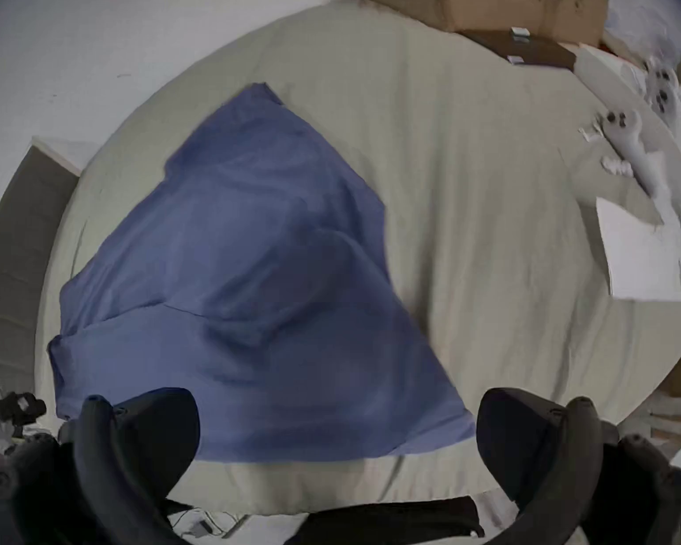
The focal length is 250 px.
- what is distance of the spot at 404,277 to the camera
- approximately 175 mm
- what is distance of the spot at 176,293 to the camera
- approximately 226 mm
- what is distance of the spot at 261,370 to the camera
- approximately 177 mm
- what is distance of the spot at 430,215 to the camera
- approximately 186 mm
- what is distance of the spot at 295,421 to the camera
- approximately 159 mm
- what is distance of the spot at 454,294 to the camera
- approximately 162 mm
